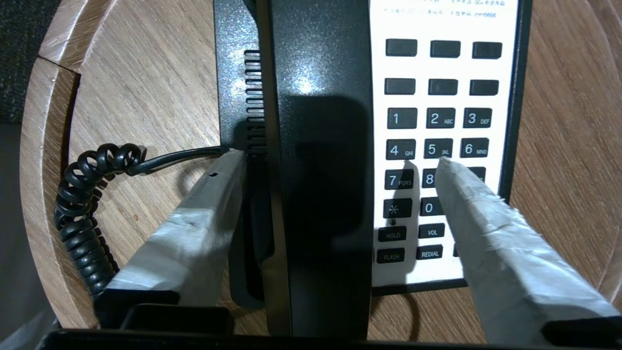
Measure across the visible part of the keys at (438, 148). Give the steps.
True size ≈ 1.3 cm
Edge pixels: (424, 148), (452, 148)
Size in the image = 452 - 424 = 28 px
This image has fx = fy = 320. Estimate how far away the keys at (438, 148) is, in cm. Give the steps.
Depth = focal length · true size / size in the image = 320 · 1.3 / 28 = 14.9 cm
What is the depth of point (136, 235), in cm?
18.1
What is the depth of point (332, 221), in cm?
11.4
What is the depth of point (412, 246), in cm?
15.7
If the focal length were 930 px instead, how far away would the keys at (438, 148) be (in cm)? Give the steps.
Depth = focal length · true size / size in the image = 930 · 1.3 / 28 = 43.2 cm
